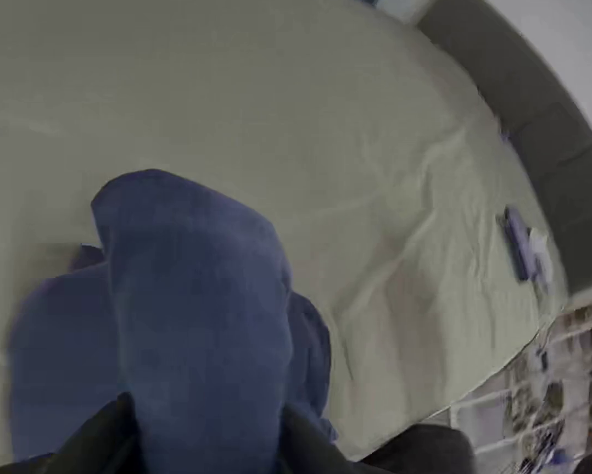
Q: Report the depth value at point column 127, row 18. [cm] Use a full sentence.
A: From where the picture was taken, point column 127, row 18 is about 30.5 cm away.
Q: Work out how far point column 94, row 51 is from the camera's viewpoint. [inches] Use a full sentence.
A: Point column 94, row 51 has a depth from the camera of 10.0 in.
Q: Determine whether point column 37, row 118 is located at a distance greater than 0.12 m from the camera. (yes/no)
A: yes
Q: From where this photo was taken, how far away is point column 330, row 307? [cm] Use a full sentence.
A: From the viewpoint of this photo, point column 330, row 307 is 27.7 cm away.
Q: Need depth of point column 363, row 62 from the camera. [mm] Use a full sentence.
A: From the viewpoint of this photo, point column 363, row 62 is 549 mm away.
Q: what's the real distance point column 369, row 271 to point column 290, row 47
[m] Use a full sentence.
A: The straight-line distance between point column 369, row 271 and point column 290, row 47 is 0.361 m.
